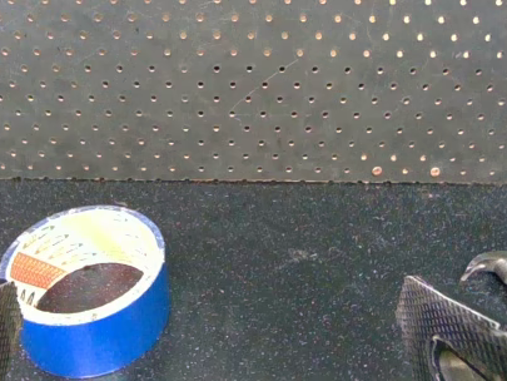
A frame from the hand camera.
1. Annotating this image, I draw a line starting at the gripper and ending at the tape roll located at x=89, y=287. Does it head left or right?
Left
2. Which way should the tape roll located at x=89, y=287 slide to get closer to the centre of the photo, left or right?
Right
